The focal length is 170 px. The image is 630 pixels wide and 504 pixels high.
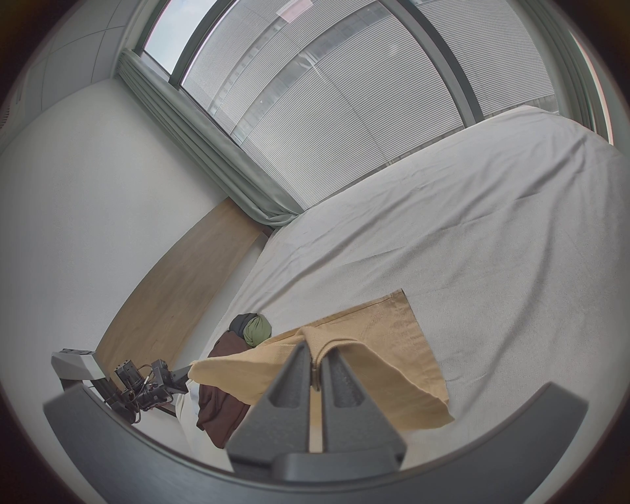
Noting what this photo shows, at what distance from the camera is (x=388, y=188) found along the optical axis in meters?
0.66

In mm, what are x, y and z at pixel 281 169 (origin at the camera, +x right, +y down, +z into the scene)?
(-252, -621, 1187)

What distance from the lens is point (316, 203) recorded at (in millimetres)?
1299

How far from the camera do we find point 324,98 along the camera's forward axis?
0.80 m

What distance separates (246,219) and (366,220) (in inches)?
39.44

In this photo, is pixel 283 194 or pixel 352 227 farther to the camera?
pixel 283 194

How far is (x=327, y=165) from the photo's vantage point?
1.09 meters

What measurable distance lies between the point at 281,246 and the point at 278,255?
8.4cm

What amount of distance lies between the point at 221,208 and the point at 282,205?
1.506 ft

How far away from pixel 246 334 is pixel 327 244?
1.448 feet

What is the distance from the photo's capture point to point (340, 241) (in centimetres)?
59.8

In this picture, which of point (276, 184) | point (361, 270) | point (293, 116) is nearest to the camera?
point (361, 270)

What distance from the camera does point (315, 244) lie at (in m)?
0.74

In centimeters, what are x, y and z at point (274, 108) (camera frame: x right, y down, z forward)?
(-26.4, -94.0, 89.0)

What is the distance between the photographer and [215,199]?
1166 millimetres

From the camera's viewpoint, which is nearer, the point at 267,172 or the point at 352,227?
the point at 352,227

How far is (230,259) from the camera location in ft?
3.56

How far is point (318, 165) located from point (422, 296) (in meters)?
1.08

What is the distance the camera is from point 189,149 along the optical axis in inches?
38.08

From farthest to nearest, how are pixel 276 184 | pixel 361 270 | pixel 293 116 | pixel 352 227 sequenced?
pixel 276 184 → pixel 293 116 → pixel 352 227 → pixel 361 270

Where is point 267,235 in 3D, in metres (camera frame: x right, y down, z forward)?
(-0.405, -0.143, 1.423)

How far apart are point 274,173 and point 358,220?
89.4 centimetres

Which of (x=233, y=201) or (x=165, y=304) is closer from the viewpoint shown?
(x=165, y=304)
